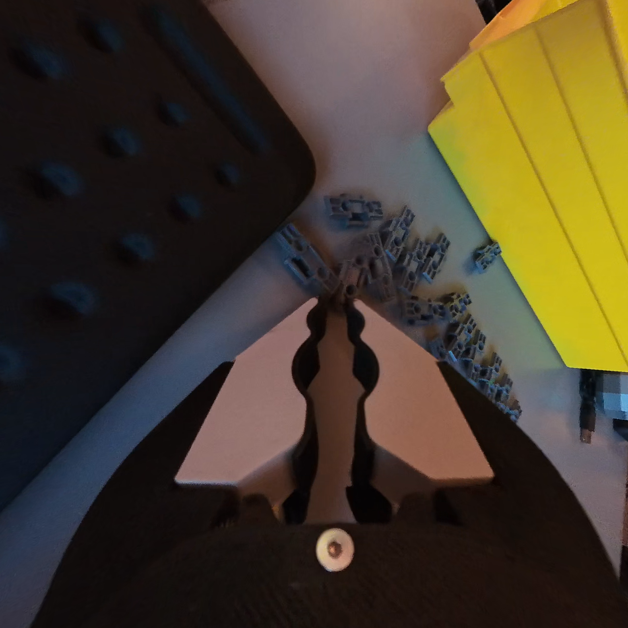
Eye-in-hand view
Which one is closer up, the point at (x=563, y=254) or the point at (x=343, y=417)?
Of the point at (x=343, y=417) and the point at (x=563, y=254), the one nearer the lens is the point at (x=343, y=417).
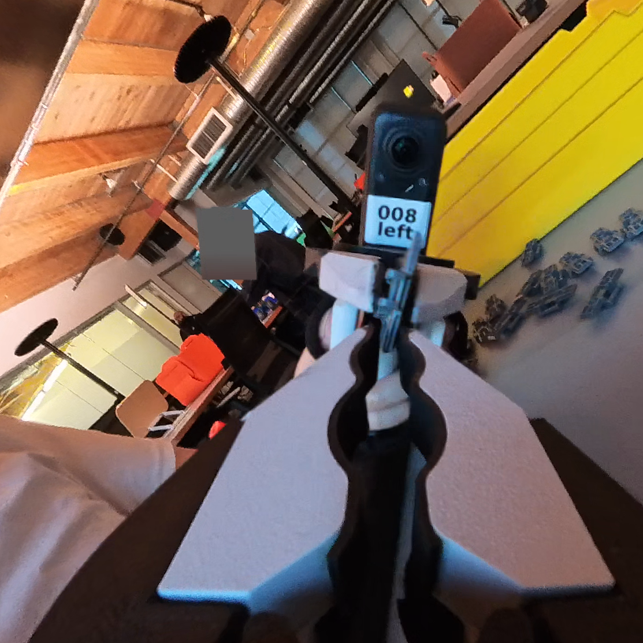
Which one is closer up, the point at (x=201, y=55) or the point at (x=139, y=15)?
Of the point at (x=139, y=15) and the point at (x=201, y=55), the one nearer the lens is the point at (x=201, y=55).
